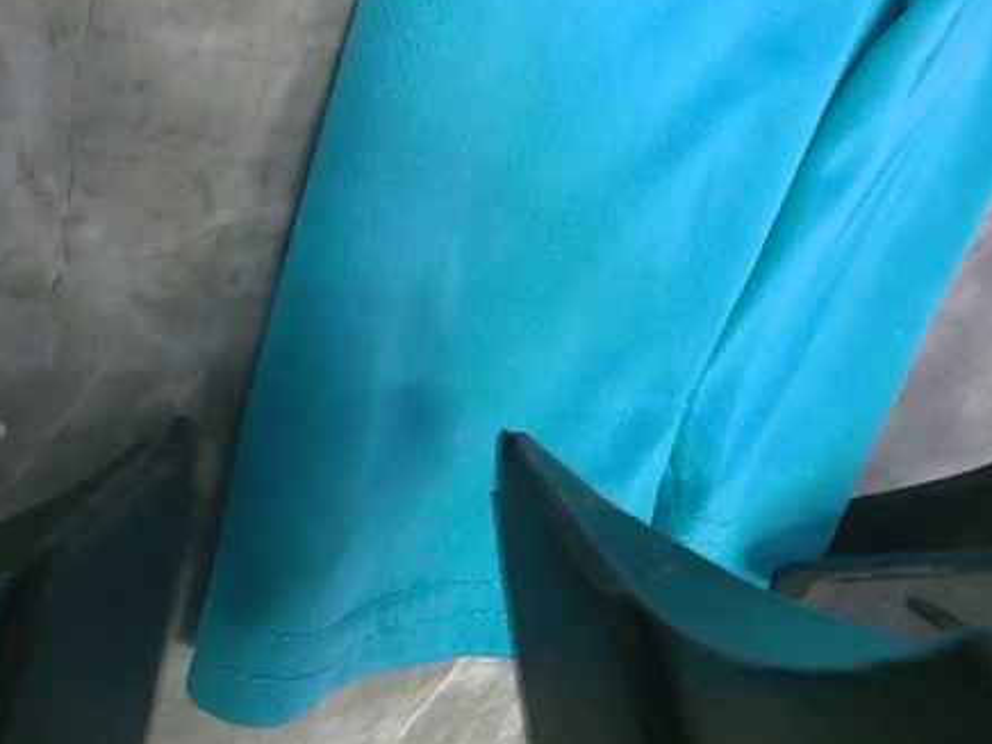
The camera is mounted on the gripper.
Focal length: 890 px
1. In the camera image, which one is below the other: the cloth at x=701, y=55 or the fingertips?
The fingertips
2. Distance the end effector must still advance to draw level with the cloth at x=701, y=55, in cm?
Roughly 8.0 cm
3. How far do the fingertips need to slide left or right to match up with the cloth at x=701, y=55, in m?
Right 0.072 m
